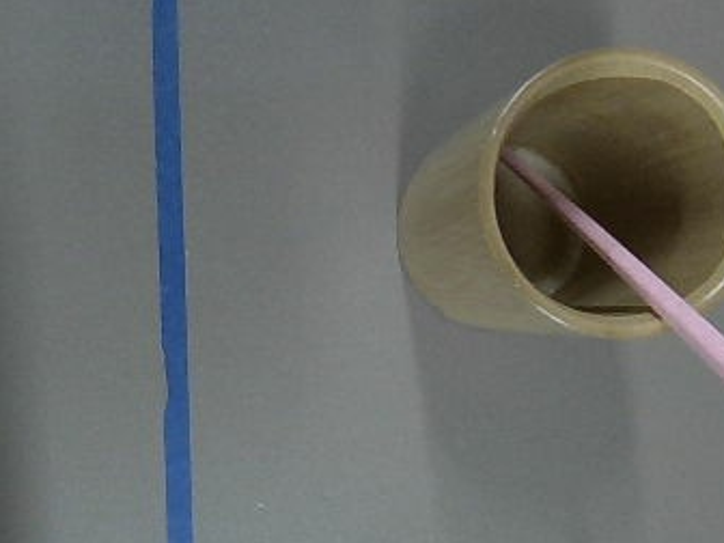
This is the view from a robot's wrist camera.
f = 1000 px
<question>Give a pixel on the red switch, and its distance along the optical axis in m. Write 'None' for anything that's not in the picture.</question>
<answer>None</answer>
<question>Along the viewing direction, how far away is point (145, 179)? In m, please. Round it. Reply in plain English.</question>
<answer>It's roughly 0.39 metres from the lens.</answer>
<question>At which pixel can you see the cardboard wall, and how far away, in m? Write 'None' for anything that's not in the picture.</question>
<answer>None</answer>
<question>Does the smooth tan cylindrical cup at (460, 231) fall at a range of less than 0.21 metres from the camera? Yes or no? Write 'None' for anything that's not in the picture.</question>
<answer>No.</answer>
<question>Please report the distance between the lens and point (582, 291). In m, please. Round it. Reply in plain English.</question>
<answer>I'd estimate 0.38 metres.</answer>
